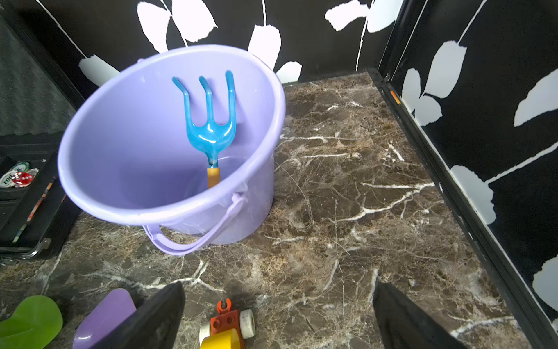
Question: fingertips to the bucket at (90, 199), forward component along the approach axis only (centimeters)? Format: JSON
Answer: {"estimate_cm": 6.2}

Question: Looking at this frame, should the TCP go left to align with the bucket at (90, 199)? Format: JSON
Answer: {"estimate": true}

